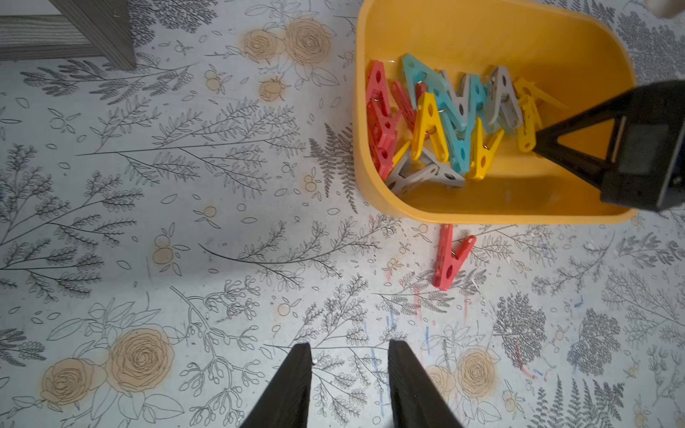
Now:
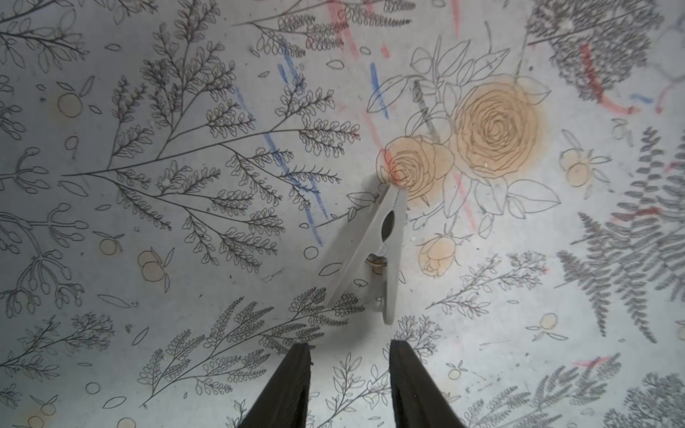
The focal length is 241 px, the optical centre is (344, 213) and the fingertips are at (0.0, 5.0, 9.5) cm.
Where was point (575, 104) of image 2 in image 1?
[510, 368]
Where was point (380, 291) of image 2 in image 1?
out of view
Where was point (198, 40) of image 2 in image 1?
[354, 295]
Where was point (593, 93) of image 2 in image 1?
[518, 364]
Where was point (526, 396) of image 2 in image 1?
out of view
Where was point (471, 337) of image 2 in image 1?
out of view
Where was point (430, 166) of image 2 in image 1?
[444, 383]
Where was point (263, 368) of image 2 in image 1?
out of view
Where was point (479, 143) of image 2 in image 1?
[467, 377]
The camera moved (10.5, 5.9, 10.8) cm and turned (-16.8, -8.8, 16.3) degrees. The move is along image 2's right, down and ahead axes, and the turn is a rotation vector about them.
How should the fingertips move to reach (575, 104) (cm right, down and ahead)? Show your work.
In image 1: (510, 368)
Lens distortion: small, but non-square pixels can throw off triangulation
Depth by eye ≈ 10.2 cm
Right of the camera ≈ 9.8 cm
Down from the camera ≈ -4.4 cm
Offset = (right, down, depth) - fingertips = (9.8, -4.4, 10.2) - (0.0, 5.0, 9.5) = (9.8, -9.4, 0.7) cm
Would the fingertips close on that exact spot? no
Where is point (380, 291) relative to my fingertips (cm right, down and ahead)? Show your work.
In image 1: out of view, so can't triangulate
Depth by eye ≈ 10.9 cm
Right of the camera ≈ 1.6 cm
Down from the camera ≈ 3.3 cm
Offset = (right, down, depth) - fingertips = (1.6, 3.3, 10.9) - (0.0, 5.0, 9.5) = (1.6, -1.7, 1.4) cm
Would the fingertips close on that exact spot? no
